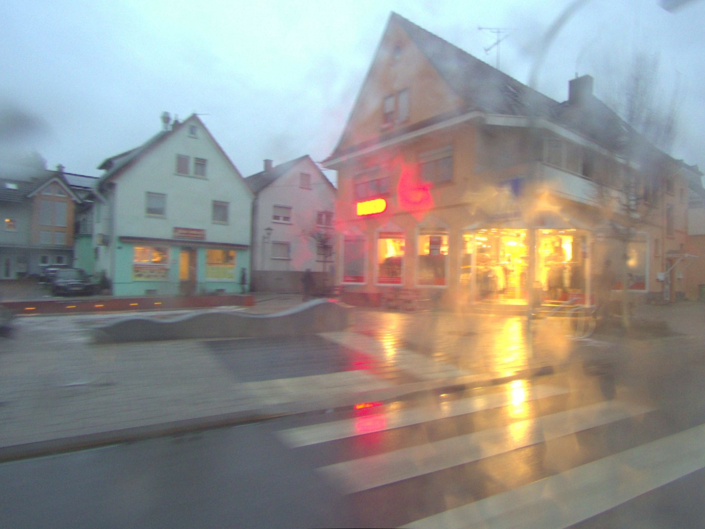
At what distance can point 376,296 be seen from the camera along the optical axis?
18.2m

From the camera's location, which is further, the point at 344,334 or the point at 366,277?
the point at 366,277

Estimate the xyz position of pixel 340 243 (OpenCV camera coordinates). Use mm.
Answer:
(-573, -988, 21562)

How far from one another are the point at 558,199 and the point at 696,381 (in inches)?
639

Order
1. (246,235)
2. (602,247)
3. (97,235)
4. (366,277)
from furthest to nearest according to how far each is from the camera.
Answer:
1. (246,235)
2. (97,235)
3. (366,277)
4. (602,247)

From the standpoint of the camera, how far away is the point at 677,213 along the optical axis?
79.0 feet

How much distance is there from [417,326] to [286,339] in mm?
3260

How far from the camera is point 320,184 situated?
111ft

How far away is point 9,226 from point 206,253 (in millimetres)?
18460

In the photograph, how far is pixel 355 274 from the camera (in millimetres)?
21469

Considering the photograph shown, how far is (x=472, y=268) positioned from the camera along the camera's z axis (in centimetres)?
1549

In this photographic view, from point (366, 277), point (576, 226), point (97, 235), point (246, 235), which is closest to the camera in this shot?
point (576, 226)

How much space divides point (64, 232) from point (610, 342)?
1727 inches

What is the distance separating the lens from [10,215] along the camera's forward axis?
37.5 m

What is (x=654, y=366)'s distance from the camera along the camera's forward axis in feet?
22.7

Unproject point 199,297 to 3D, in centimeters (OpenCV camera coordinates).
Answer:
(-673, 141, 1927)

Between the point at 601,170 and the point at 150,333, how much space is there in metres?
10.5

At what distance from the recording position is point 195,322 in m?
9.07

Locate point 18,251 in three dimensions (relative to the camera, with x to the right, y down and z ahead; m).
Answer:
(-28.87, -1.07, 38.29)

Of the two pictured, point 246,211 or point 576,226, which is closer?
point 576,226

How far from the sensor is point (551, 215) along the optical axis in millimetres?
14382

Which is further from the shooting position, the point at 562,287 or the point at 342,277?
the point at 342,277

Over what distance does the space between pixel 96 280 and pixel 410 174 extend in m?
21.1
